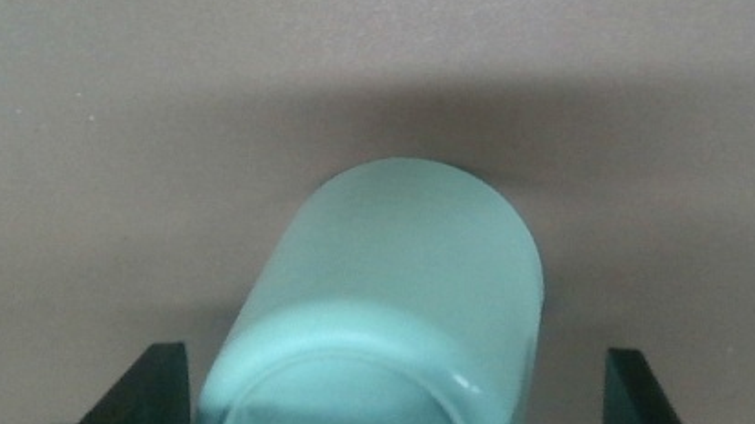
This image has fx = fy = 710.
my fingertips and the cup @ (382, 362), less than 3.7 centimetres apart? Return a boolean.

false

